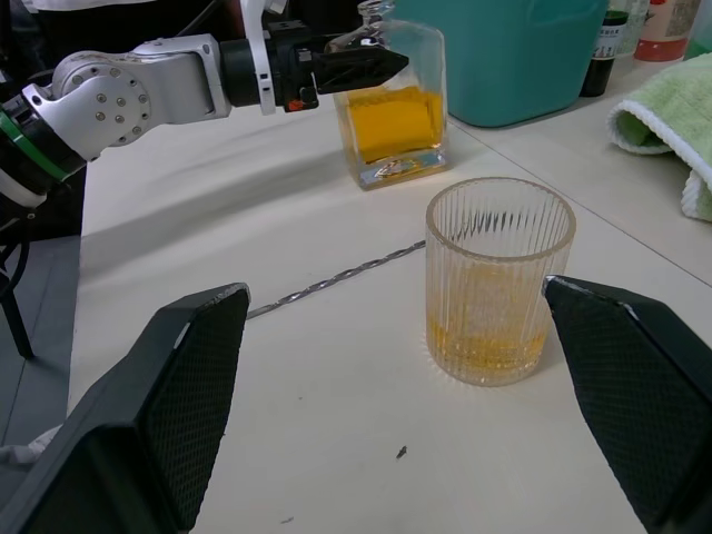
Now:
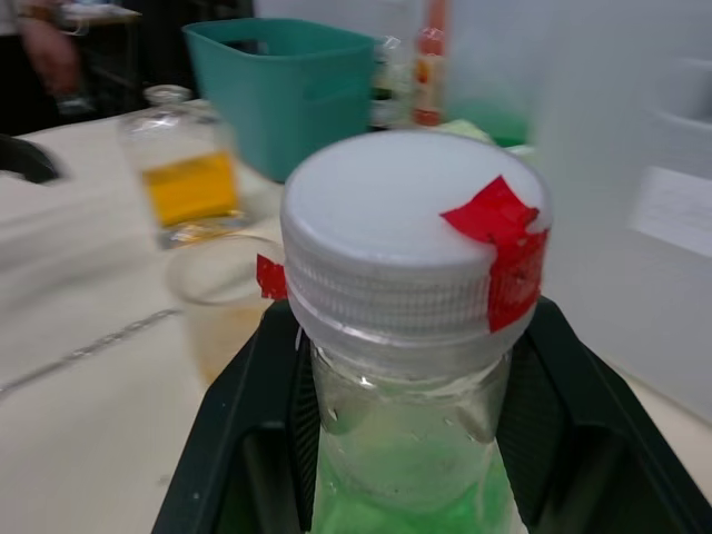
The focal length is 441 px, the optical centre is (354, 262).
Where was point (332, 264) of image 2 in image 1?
moved
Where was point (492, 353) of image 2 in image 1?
out of view
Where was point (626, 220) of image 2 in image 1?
out of view
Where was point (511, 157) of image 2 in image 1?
moved
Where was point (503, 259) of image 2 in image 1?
moved
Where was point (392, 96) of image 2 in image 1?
[627, 20]
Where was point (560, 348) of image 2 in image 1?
on the gripper
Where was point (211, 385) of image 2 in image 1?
on the gripper
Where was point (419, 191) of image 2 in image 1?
out of view
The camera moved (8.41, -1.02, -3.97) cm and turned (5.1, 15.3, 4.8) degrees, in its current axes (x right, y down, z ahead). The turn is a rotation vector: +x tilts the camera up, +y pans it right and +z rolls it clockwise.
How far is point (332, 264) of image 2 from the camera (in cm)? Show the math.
Same point in image 1: it moved, so can't triangulate
Depth by eye ≈ 5.4 cm
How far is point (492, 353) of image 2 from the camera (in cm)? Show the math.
Same point in image 1: out of view, so can't triangulate
Depth by eye ≈ 6.1 cm
